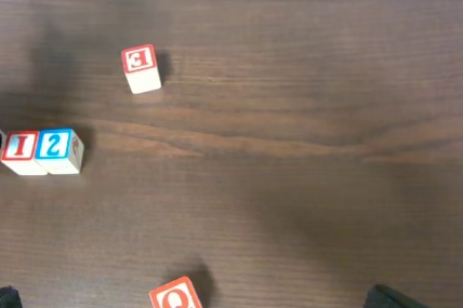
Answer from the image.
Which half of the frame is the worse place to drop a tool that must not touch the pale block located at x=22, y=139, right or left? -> Left
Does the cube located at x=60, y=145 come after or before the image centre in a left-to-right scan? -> Before
